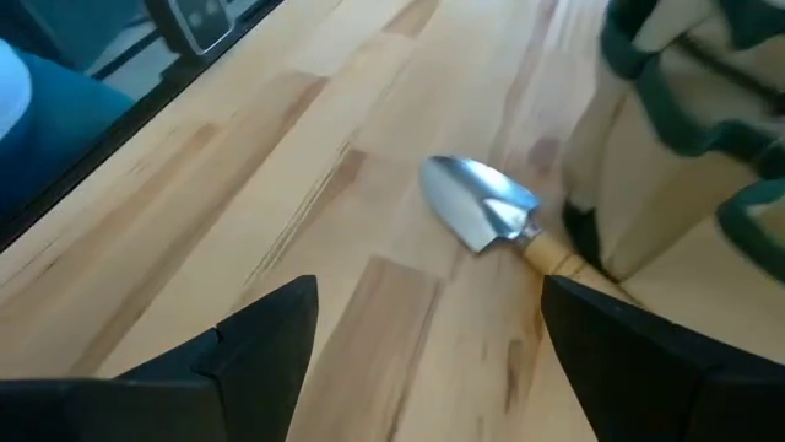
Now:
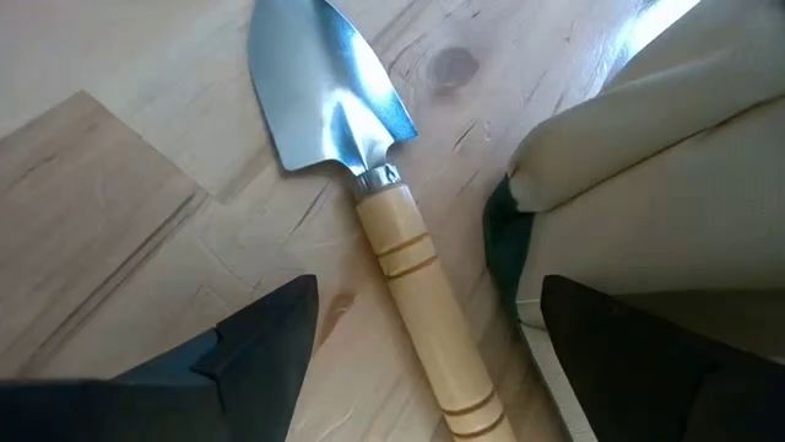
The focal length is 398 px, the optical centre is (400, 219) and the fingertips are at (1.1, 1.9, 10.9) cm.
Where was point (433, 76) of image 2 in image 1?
[533, 163]
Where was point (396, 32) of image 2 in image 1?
[499, 148]
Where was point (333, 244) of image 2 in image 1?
[519, 283]
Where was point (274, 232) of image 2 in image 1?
[484, 288]
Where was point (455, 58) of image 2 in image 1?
[542, 145]
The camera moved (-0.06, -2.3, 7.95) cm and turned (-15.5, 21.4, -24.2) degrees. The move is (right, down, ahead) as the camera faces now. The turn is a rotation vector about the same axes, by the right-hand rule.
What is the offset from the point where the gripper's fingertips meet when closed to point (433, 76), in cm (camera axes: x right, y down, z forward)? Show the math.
Same point in image 1: (533, 163)
Lens distortion: small, but there's too little parallax to triangulate reliably
Estimated depth ≈ 15.2 cm
Right of the camera = (x − centre x) × depth / focal length = (433 − 400) × 15.2 / 398 = 1.3 cm
Down from the camera = (y − centre y) × depth / focal length = (76 − 219) × 15.2 / 398 = -5.5 cm
Offset = (right, down, depth) − fingertips = (1.3, -5.5, 15.2) − (1.1, 1.9, 10.9) = (0.2, -7.4, 4.3) cm
Between the fingers? no
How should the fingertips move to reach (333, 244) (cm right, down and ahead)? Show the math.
Same point in image 1: (519, 283)
Lens distortion: small
Without the rotation = (519, 283) rotated by (15.5, -21.4, 24.2) degrees = (357, 187)
Disparity in y = 187 − 244 = -57 px
Pixels from centre = 187 − 219 = -32 px
Depth = (focal length × move down − pixels from centre × move ahead) / disparity = (398 × (-2.3) − (-32) × 7.95) / (-57) = (-915.4 − (-254.4)) / (-57) = -661 / (-57) = 11.6 cm
Right of the camera = (x − centre x) × depth / focal length = (333 − 400) × 11.6 / 398 = -2.0 cm
Down from the camera = (y − centre y) × depth / focal length = (244 − 219) × 11.6 / 398 = 0.7 cm
Offset = (right, down, depth) − fingertips = (-2.0, 0.7, 11.6) − (1.1, 1.9, 10.9) = (-3.1, -1.2, 0.7) cm
Between the fingers? maybe
